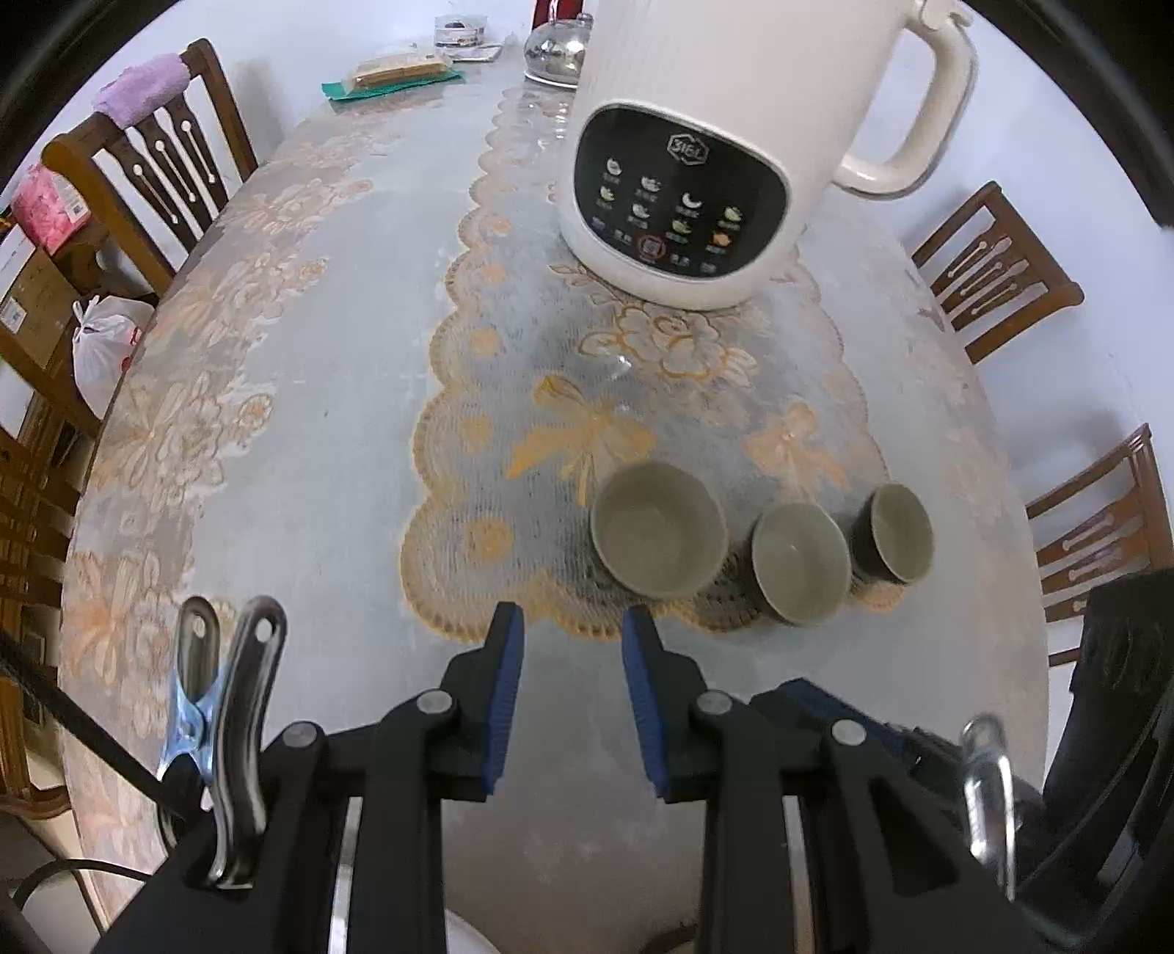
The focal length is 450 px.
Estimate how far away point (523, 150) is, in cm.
33.4
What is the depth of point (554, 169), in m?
0.324
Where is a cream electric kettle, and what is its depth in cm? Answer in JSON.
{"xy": [706, 137], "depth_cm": 14.6}
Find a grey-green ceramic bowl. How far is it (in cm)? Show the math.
Location: (658, 528)
Opposite edges: (616, 472), (700, 589)
Size in the image = √((700 − 616)² + (589 − 472)²) = 144 px
True size ≈ 5.9 cm
Distance = focal length × true size / size in the image = 450 × 5.9 / 144 = 18.4 cm
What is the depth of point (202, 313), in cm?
22.2
